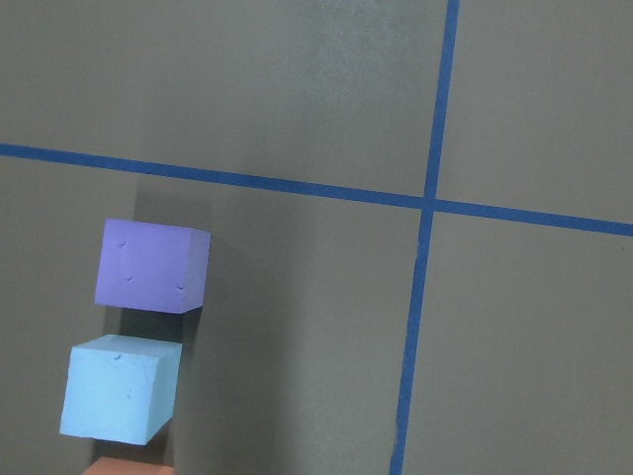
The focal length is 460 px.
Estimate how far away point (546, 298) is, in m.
0.373
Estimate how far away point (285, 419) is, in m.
0.370
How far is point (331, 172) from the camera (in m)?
0.380
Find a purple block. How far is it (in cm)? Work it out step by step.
Position in the image: (152, 266)
Edges: (100, 260), (206, 274)
Size in pixels = sqrt((206 - 100)**2 + (274 - 260)**2) = 107 px
Physical size ~ 7.9 cm
Depth = focal length * physical size / size in pixels = 460 * 7.9 / 107 = 34.0 cm
